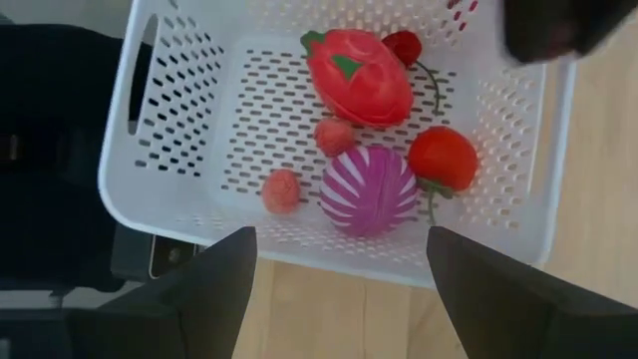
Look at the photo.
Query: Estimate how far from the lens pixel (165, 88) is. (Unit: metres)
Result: 0.18 m
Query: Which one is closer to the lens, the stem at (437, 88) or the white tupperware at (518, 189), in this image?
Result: the white tupperware
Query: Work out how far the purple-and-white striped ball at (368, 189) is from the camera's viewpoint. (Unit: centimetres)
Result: 17 cm
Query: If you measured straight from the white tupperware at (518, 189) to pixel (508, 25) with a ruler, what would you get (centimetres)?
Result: 8 cm
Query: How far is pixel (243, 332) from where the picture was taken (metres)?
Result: 0.22 m
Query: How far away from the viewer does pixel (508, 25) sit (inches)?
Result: 4 in
